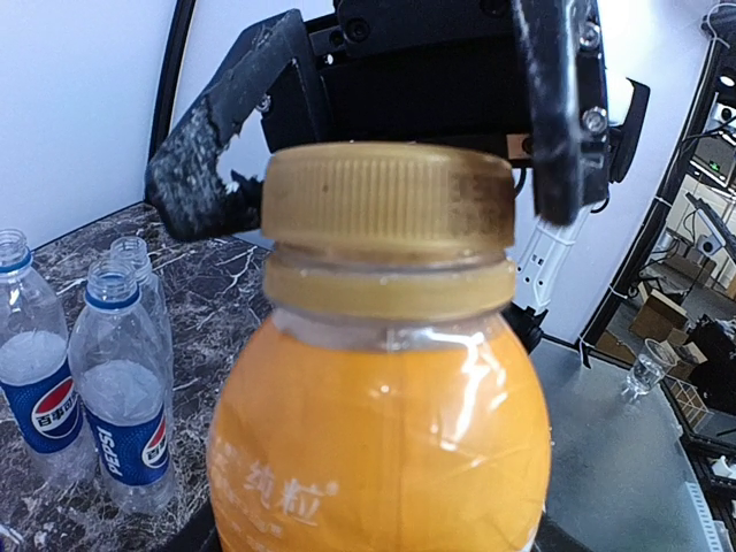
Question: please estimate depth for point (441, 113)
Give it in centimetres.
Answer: 11.6 centimetres

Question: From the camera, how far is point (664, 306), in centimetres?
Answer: 275.6 centimetres

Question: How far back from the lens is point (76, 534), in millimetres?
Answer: 219 millimetres

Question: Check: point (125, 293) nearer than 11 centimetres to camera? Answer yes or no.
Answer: no

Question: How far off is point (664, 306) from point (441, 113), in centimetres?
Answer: 376.8 centimetres

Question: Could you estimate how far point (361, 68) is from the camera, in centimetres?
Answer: 11.5 centimetres

